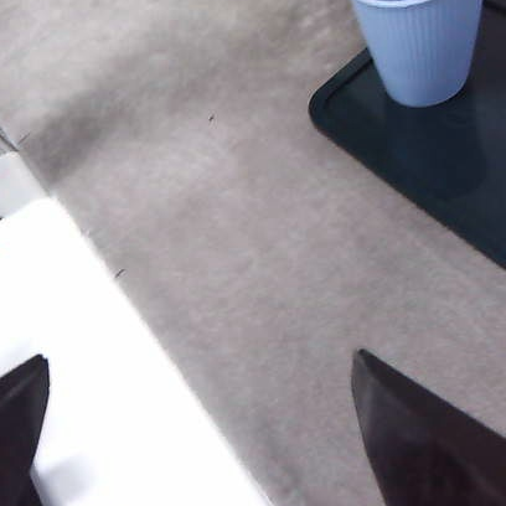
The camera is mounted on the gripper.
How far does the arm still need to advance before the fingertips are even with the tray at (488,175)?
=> 242 mm
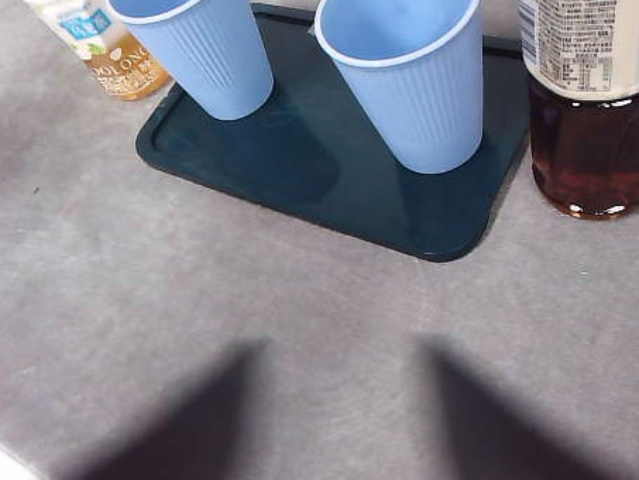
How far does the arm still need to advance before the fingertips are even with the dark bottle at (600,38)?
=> 137 mm
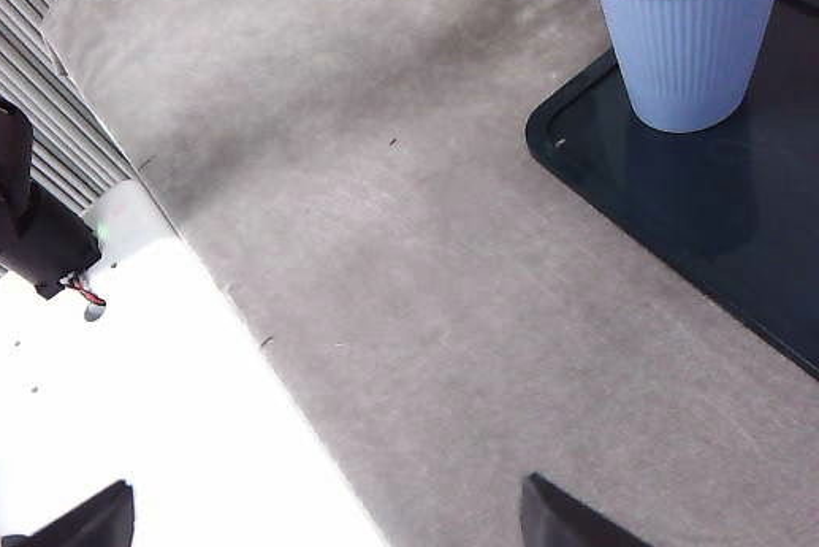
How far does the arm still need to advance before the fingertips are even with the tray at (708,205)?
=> 250 mm
